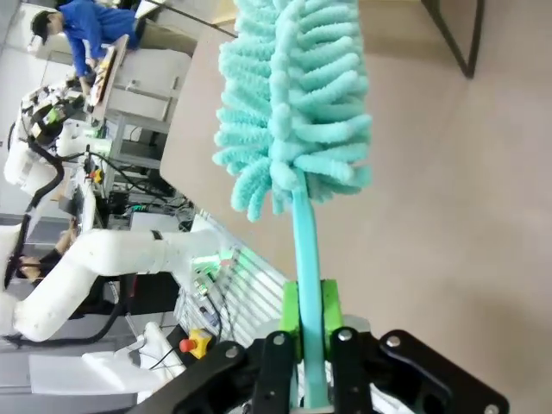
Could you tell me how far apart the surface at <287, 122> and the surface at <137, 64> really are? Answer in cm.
approx. 321.6 centimetres

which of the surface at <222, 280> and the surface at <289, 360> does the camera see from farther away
the surface at <222, 280>

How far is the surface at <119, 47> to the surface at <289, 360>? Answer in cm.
approx. 215.7 centimetres

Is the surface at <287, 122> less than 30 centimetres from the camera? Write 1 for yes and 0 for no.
1

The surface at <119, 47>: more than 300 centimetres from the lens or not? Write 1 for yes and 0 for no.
0

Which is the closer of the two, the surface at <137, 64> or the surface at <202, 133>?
the surface at <202, 133>

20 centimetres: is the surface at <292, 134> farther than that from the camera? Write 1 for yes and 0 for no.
0

